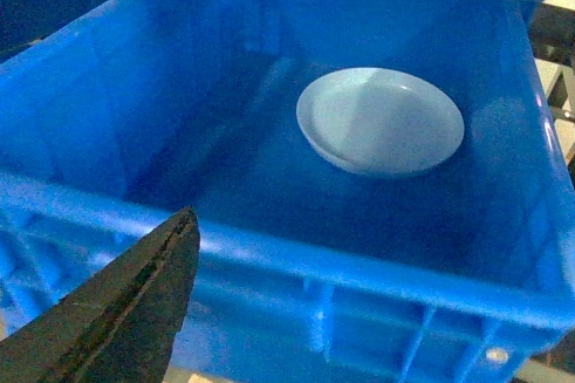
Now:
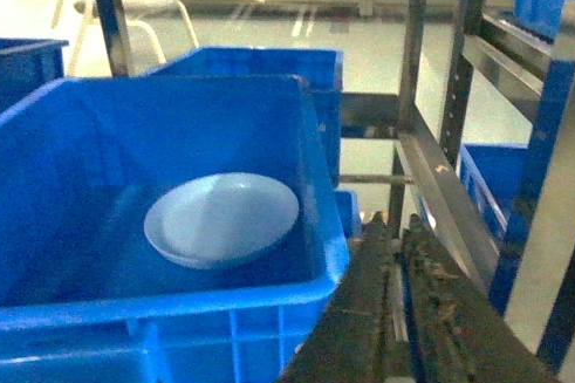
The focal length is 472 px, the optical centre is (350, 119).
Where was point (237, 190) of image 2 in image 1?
[395, 91]
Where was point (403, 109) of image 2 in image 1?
out of view
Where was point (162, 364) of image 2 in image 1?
[332, 325]
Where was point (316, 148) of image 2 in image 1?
[529, 76]
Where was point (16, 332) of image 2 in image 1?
hidden
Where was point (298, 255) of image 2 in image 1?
[454, 185]
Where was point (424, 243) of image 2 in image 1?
on the gripper
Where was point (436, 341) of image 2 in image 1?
on the gripper
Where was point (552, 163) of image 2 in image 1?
out of view
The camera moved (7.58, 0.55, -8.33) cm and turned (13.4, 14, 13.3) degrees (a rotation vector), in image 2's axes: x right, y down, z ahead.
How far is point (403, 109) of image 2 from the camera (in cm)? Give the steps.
In image 1: out of view, so can't triangulate
Depth ≈ 108.8 cm
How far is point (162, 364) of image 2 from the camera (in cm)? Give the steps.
In image 1: (332, 325)
Lens distortion: small
Without the rotation = (332, 325) rotated by (-13.4, -14, -13.3) degrees = (274, 496)
Parallax in y = 496 - 364 = 132 px
Pixels from centre = 496 - 119 = 377 px
Depth = (focal length × move down - pixels from centre × move ahead) / parallax = (472 × 0.55 - 377 × (-8.33)) / 132 = (259.6 - (-3140.41)) / 132 = 3400.01 / 132 = 25.8 cm
